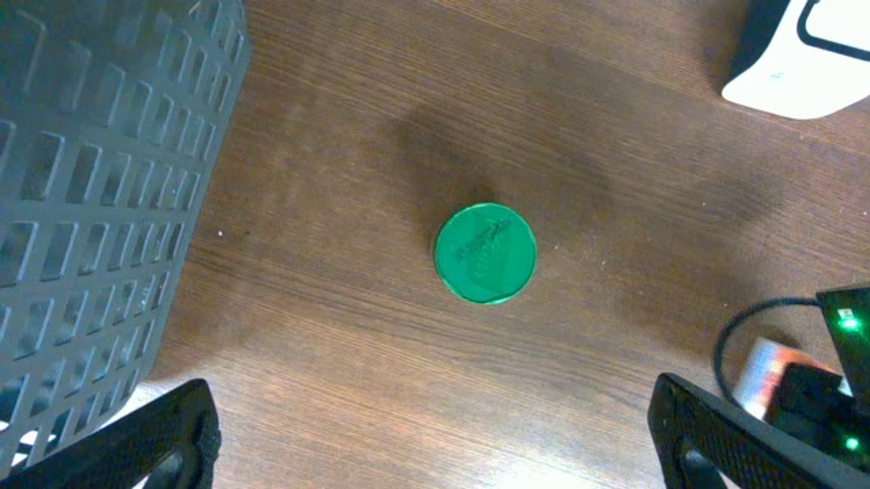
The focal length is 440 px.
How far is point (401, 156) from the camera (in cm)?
36.4
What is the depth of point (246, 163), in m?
0.359
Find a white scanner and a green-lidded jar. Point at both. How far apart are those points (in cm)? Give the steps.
White scanner: pixel (802, 59), depth: about 31.3 cm
Green-lidded jar: pixel (484, 251), depth: about 28.6 cm
Gap across the image: about 26.9 cm
Depth gap = 31.3 - 28.6 = 2.7 cm
Distance = sqrt(gap across the image^2 + depth gap^2) = sqrt(26.9^2 + 2.7^2) = 27.0 cm
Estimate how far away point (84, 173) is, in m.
0.197
